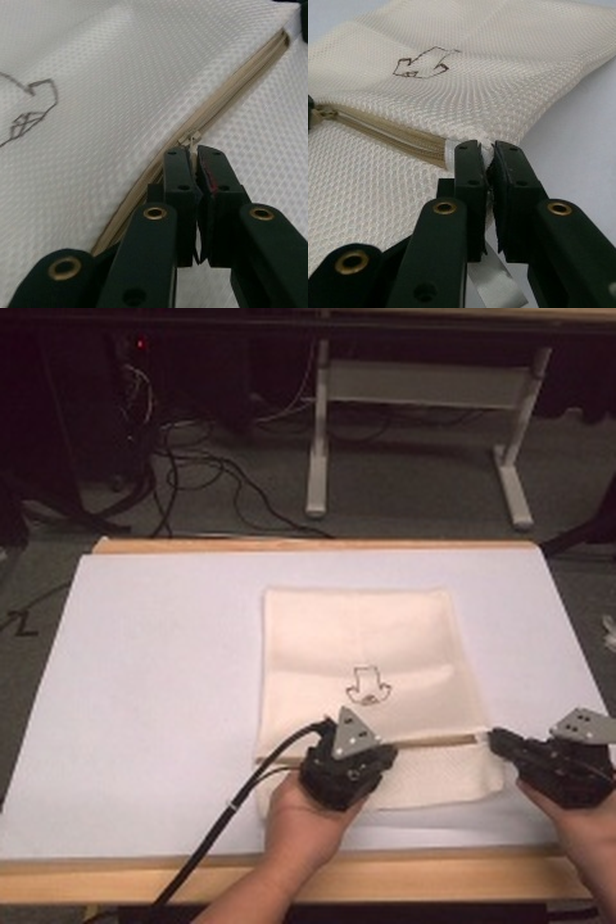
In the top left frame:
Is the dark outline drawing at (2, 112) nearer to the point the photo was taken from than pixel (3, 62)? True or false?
true

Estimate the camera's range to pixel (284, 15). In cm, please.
The depth is 15.1 centimetres.

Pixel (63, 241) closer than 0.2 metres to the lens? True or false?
true

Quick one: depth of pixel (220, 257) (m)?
0.078 metres.

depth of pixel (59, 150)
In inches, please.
5.9 inches from the camera.

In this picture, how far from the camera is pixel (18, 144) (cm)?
I'd estimate 16.0 centimetres.

